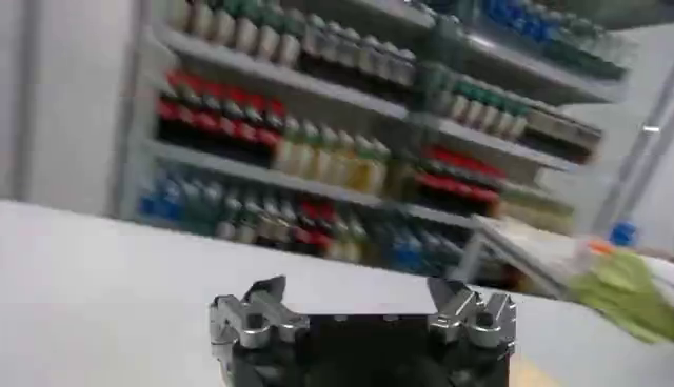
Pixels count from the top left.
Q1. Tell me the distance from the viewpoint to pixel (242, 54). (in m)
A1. 1.19m

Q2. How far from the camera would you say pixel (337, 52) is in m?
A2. 1.25m

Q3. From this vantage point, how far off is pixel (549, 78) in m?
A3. 1.48m

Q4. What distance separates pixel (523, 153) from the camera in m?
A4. 1.49m

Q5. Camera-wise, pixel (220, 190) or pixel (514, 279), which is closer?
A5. pixel (220, 190)

